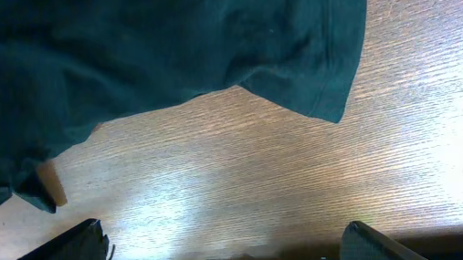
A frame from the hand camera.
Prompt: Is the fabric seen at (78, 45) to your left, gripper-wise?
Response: Yep

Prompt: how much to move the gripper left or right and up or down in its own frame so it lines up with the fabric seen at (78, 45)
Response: Left 124 millimetres / up 31 millimetres

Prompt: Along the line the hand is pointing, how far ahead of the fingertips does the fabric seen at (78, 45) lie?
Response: 183 millimetres

